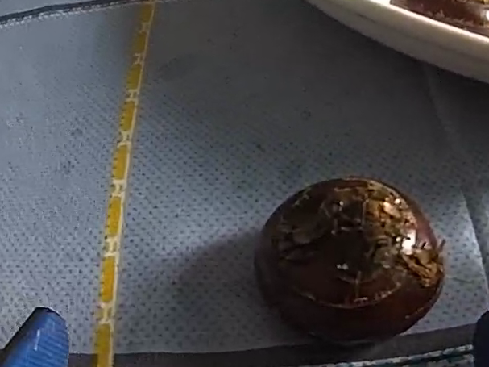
With x increasing rightward, is the step dx from the image centre to the dark brown fruit at (349, 264) positive?
yes

Which side of the image, right or left, is farther from the dark brown fruit at (349, 264)?
left

